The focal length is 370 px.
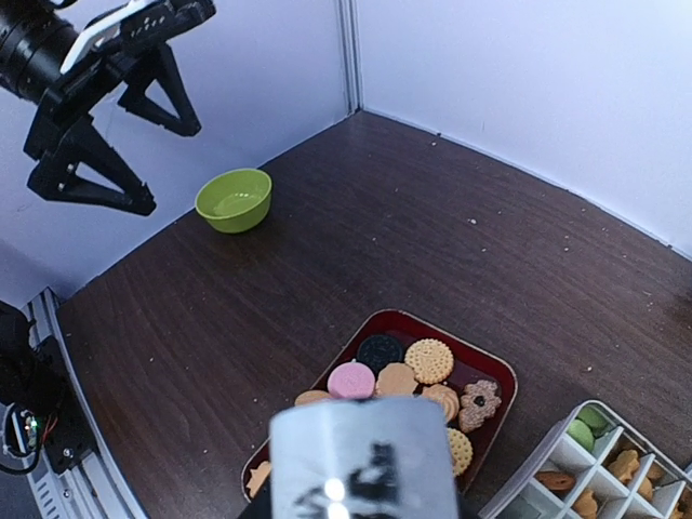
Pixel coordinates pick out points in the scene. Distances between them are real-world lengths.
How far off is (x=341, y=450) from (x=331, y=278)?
368 mm

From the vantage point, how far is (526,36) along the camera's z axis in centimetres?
44.7

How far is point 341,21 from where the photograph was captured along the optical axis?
643mm

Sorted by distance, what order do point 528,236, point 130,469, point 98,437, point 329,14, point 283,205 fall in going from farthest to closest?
1. point 329,14
2. point 283,205
3. point 528,236
4. point 98,437
5. point 130,469

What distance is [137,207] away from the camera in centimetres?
20.5

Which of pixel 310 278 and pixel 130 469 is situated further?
pixel 310 278

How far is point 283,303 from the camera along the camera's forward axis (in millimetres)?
419

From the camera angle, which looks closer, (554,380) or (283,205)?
(554,380)

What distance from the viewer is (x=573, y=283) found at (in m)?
0.40

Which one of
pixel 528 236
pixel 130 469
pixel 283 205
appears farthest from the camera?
pixel 283 205

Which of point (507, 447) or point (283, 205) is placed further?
point (283, 205)

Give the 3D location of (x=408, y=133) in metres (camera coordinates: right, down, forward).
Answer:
(0.108, -0.236, 0.671)

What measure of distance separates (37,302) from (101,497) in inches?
14.02

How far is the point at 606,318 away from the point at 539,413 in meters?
0.16

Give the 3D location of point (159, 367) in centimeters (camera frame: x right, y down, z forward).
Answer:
(-21.9, 12.6, 36.7)

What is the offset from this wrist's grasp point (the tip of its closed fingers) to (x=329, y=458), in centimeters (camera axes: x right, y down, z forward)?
(-0.7, -1.0, -1.9)

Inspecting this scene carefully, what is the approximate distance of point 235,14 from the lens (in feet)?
1.60

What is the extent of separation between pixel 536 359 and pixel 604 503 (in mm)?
168

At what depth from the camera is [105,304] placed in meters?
0.43

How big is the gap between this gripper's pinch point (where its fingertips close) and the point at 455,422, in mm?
253

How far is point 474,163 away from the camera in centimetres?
59.0

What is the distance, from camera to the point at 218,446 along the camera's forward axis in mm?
306

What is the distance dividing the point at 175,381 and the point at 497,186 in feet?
1.73

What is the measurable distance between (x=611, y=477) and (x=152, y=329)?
1.651ft

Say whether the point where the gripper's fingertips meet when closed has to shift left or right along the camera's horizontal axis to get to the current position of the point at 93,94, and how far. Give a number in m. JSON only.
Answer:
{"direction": "left", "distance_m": 0.164}

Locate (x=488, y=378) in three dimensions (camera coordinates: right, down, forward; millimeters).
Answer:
(134, 120, 330)

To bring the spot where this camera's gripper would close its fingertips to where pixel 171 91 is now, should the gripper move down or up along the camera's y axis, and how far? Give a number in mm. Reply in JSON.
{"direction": "up", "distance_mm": 182}
